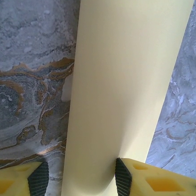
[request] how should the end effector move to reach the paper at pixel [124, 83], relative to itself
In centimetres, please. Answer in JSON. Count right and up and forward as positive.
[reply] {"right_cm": 2.2, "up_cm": 4.2, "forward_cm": 1.3}
